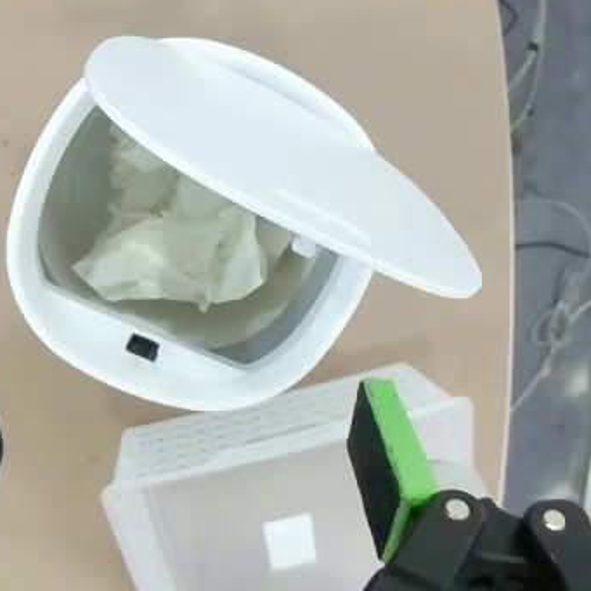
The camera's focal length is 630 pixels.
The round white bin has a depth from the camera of 13.8 cm.
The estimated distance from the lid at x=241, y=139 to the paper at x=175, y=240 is 15.0 cm.
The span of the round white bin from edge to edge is 13.4 cm.
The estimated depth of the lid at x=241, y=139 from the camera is 12.9 cm.
